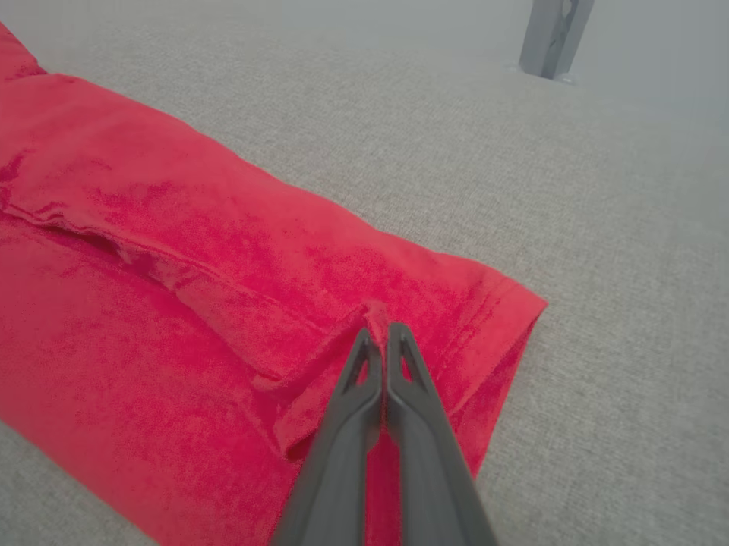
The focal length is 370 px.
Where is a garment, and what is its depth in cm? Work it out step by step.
Location: (140, 290)
Edges: (78, 478), (240, 158)
Size in pixels = √((240 − 78)² + (478 − 158)²) = 359 px
Real size ≈ 15.1 cm
Depth = focal length × real size ÷ size in pixels = 370 × 15.1 ÷ 359 = 15.6 cm
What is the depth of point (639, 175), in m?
0.21
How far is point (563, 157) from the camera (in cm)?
21.8
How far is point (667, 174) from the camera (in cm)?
21.0
